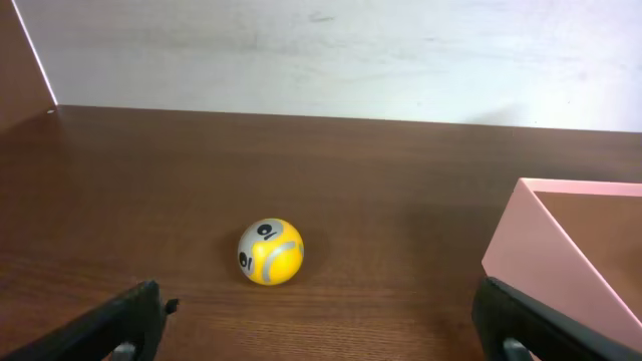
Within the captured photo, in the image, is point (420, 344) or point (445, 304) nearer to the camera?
point (420, 344)

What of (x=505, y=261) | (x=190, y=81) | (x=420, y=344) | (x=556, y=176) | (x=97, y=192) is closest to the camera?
(x=420, y=344)

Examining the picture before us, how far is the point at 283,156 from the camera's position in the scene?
49.3 cm

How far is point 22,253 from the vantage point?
0.321 metres

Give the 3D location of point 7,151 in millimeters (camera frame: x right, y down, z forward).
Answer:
(-472, -44, 483)

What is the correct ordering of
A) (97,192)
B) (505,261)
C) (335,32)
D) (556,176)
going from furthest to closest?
(335,32)
(556,176)
(97,192)
(505,261)

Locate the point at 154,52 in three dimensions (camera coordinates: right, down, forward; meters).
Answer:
(-0.300, -0.230, 0.577)

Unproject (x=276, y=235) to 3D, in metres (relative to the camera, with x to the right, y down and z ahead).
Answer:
(-0.040, 0.046, 0.279)

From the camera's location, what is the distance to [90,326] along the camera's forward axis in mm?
67

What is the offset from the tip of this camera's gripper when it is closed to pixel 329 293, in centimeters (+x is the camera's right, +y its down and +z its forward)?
(0.7, 6.7, 19.7)

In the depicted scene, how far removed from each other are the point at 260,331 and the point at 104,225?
22.7 cm

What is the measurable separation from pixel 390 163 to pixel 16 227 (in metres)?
0.460

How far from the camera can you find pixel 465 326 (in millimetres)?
269

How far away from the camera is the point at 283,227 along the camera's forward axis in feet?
0.946

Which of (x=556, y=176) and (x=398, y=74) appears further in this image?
(x=398, y=74)

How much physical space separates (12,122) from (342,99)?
58.3cm

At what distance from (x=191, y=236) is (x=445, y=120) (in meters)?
0.488

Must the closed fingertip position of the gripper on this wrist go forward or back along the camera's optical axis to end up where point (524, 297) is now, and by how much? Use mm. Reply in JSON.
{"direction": "back", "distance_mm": 18}

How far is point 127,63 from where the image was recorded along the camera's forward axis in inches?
23.24

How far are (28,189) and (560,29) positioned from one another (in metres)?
0.805

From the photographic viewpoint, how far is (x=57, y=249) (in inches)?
12.84

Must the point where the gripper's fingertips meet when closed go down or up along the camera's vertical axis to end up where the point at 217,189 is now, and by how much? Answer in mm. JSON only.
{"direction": "up", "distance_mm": 24}

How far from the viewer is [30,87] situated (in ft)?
1.941

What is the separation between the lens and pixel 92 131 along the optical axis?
0.547 m

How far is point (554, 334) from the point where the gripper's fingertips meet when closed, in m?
0.056

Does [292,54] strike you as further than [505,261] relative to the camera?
Yes
